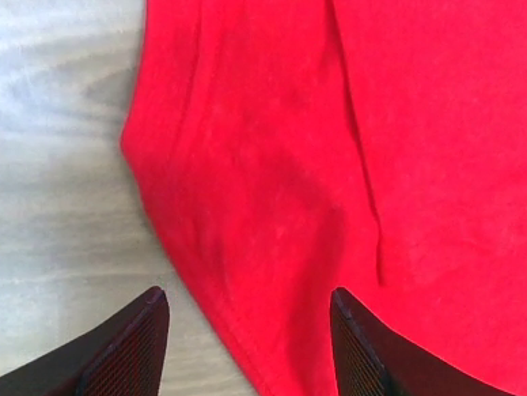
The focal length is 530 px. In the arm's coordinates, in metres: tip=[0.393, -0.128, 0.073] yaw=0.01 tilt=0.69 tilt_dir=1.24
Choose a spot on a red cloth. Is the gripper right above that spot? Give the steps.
Red cloth: pixel (425, 106)
Spot straight below the gripper: (212, 250)
Error right in the picture ≈ 0.082 m
Error up in the picture ≈ 0.052 m
Picture right, in the arm's axes = (cos(yaw), sin(yaw)) = (cos(0.01), sin(0.01)) = (1.000, 0.010)
Picture up, in the arm's axes = (-sin(yaw), cos(yaw)) = (-0.010, 1.000)
Move = error right * picture right + error up * picture up = 0.082 * (1.000, 0.010) + 0.052 * (-0.010, 1.000) = (0.081, 0.053) m
New position = tip + move = (0.393, -0.128) + (0.081, 0.053) = (0.474, -0.075) m
Distance to move = sqrt(0.081^2 + 0.053^2) = 0.097 m
Lined up (within 0.02 m)? 0.097 >= 0.02, so no
